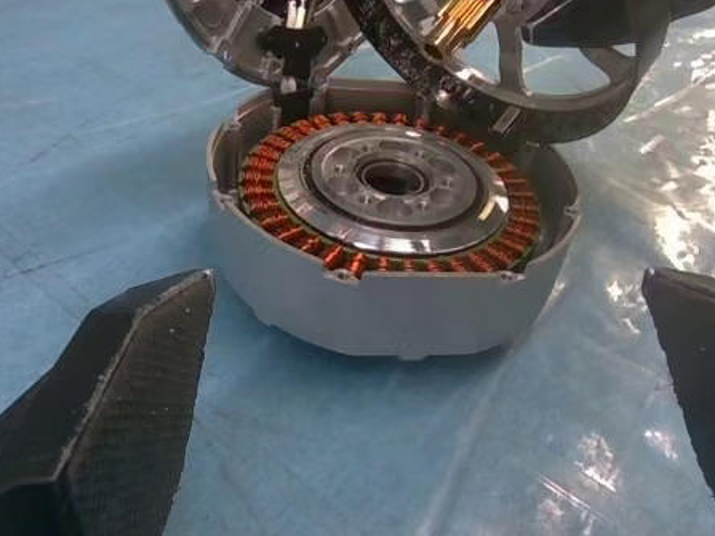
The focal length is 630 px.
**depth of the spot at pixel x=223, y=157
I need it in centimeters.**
around 16.0 cm

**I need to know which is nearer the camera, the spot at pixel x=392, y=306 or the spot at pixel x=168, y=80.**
the spot at pixel x=392, y=306

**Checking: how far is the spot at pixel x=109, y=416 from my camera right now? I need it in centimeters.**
around 6.7 cm

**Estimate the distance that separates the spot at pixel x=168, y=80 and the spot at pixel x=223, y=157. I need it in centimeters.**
around 9.9 cm

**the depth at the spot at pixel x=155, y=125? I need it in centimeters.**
around 21.5 cm

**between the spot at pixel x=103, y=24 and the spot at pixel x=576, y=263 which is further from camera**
the spot at pixel x=103, y=24

